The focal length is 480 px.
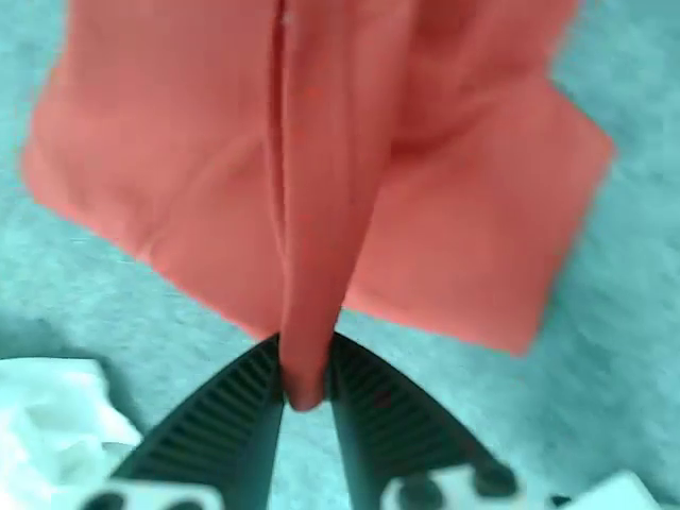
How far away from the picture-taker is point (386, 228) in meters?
0.205

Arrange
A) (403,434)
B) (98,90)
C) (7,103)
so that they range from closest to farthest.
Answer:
(403,434) → (98,90) → (7,103)

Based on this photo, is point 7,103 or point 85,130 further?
point 7,103

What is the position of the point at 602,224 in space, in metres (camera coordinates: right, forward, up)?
(0.116, 0.211, 0.014)

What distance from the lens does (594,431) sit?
0.234m

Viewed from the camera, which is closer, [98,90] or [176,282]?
[98,90]

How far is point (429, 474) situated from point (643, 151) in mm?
183

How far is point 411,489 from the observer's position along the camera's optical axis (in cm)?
7.4

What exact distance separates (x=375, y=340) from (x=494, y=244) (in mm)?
76

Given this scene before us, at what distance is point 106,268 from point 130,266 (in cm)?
1.2

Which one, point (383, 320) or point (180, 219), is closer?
point (180, 219)

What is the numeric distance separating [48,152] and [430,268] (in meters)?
0.172

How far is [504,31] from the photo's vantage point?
0.174 meters

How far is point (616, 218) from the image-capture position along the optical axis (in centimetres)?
21.0

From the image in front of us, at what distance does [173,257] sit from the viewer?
214 millimetres

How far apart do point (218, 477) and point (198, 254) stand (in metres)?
0.143

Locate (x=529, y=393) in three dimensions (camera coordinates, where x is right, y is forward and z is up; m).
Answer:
(0.093, 0.235, -0.067)

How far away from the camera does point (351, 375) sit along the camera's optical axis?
0.109m

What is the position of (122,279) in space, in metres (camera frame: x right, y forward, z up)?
(-0.108, 0.241, -0.012)

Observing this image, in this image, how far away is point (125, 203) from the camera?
208mm

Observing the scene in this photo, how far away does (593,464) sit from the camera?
0.780 feet

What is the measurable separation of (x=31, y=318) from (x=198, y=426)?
0.210 m

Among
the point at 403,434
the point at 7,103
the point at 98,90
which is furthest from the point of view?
the point at 7,103
